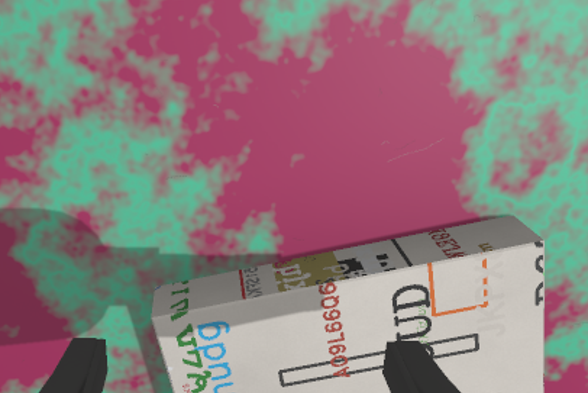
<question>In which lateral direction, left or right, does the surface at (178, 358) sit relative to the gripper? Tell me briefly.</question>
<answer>Hmm, left.</answer>
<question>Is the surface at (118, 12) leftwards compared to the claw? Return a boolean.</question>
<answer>True</answer>
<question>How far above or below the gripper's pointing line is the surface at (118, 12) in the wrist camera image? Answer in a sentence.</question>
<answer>Nudge it 9.4 centimeters up.</answer>
